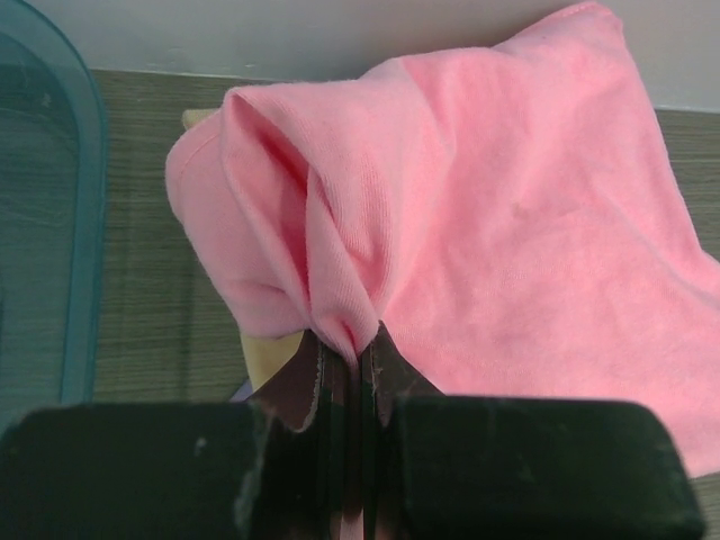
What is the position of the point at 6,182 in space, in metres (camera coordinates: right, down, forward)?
(-0.198, -0.050, 0.244)

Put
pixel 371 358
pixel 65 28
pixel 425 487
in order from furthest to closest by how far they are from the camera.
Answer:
pixel 65 28
pixel 371 358
pixel 425 487

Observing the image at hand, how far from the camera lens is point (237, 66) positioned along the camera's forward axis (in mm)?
270

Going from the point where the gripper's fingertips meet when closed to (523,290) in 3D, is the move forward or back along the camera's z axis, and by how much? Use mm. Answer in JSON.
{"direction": "forward", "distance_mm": 51}

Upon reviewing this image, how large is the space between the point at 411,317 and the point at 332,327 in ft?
0.256

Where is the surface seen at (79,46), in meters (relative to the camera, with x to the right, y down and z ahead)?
(-0.158, -0.127, 0.245)

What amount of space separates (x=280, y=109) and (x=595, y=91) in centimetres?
19.3

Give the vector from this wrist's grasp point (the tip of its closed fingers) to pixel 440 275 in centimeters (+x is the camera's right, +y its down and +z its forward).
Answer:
(3.7, -1.7, 4.0)

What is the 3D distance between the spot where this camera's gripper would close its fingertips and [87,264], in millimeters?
113

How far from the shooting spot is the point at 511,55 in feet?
0.706

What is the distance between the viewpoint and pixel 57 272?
24.2 cm

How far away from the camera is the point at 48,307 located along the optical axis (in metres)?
0.238

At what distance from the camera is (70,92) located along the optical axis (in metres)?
0.185

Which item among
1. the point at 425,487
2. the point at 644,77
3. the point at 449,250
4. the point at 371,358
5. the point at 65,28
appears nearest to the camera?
the point at 425,487

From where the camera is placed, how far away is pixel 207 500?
3.0 centimetres

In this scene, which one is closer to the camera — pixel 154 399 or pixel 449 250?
pixel 449 250

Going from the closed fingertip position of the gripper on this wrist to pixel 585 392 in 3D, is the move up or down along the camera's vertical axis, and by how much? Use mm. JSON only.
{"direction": "down", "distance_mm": 38}

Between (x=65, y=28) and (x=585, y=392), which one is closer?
(x=585, y=392)

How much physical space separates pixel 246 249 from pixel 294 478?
0.274 feet

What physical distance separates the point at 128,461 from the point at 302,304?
8.3 cm

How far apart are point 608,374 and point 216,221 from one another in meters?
0.192

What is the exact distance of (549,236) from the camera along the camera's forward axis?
0.686ft

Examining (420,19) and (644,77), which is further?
(644,77)

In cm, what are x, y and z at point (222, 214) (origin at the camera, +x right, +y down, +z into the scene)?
(-4.0, -1.7, 12.6)

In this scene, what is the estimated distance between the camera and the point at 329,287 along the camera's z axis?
0.107 metres

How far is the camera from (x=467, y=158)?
196 millimetres

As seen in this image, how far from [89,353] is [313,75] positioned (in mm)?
207
